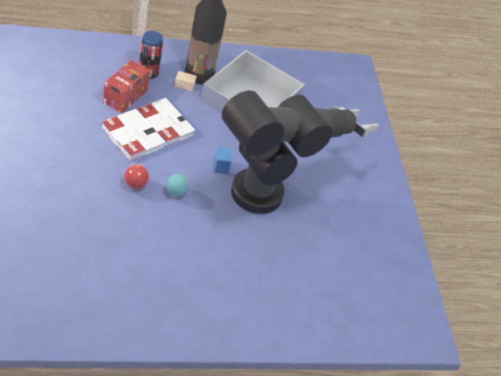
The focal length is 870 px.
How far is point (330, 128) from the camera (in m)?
2.087
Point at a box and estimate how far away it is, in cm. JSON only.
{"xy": [126, 86], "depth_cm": 234.8}
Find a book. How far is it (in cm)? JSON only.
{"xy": [147, 128], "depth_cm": 234.2}
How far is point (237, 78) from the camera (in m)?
2.574
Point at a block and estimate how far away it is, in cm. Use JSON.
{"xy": [223, 160], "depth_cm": 227.3}
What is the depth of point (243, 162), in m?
2.352
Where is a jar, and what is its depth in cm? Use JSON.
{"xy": [151, 52], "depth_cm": 242.4}
